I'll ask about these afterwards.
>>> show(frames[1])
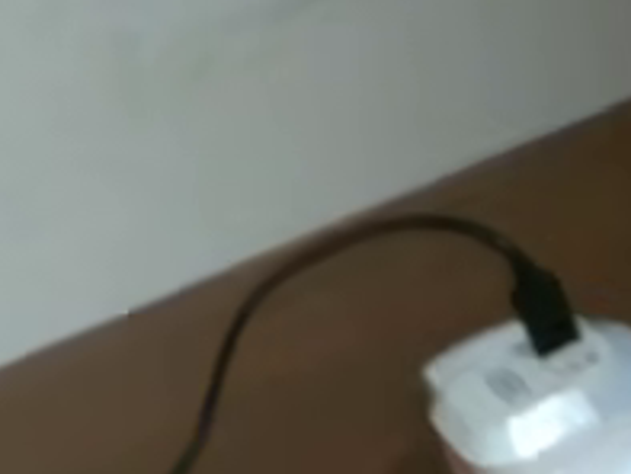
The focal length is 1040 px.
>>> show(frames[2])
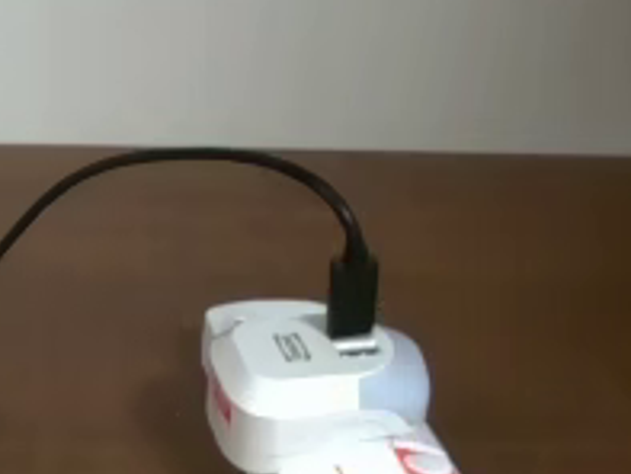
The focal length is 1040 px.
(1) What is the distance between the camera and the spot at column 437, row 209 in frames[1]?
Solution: 60.9 centimetres
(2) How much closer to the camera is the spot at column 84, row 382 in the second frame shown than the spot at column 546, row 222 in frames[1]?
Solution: 14.8 centimetres
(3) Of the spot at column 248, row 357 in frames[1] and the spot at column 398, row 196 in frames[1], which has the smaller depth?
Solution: The spot at column 248, row 357 in frames[1]
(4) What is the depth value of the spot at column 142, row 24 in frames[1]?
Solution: 58.0 centimetres
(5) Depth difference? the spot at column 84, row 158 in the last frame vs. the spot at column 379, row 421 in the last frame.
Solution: 25.2 centimetres
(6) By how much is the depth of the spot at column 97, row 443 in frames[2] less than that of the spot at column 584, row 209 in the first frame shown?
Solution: 17.5 centimetres
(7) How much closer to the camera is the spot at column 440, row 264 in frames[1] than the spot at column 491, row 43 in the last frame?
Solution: 9.0 centimetres
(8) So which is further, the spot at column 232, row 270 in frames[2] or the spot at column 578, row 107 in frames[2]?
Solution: The spot at column 578, row 107 in frames[2]
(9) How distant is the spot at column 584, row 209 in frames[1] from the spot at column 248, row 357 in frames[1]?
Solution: 18.3 centimetres
